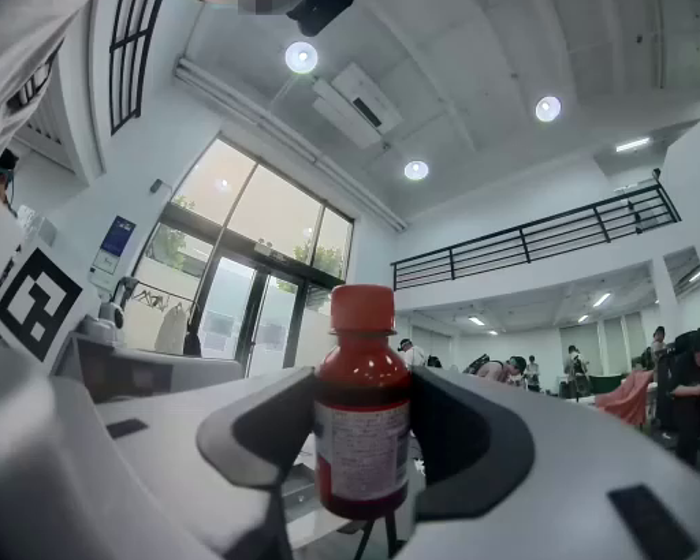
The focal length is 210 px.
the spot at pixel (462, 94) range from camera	291.6 cm
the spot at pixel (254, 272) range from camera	318.9 cm
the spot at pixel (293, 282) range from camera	364.4 cm
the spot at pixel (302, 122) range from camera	371.3 cm
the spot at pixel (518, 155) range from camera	328.5 cm
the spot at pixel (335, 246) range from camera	451.0 cm
